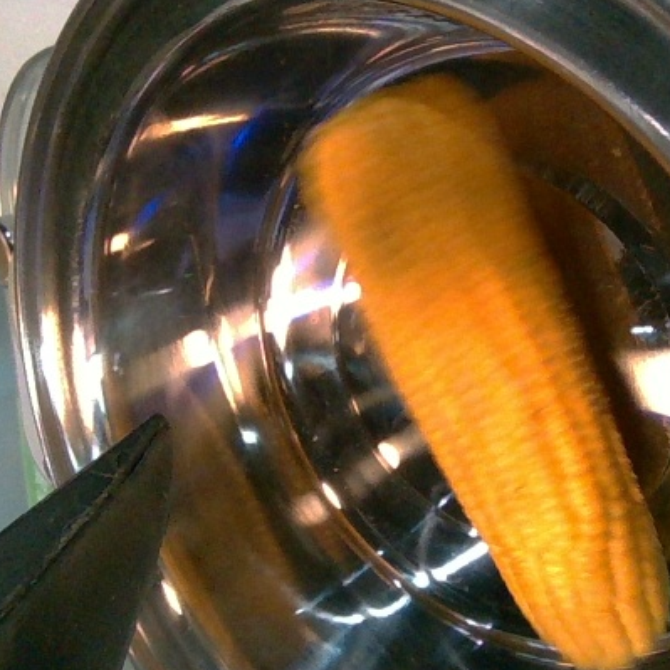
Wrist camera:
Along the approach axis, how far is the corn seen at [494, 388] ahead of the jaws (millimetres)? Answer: 47mm
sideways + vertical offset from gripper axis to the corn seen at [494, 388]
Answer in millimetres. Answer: 15mm right / 27mm down
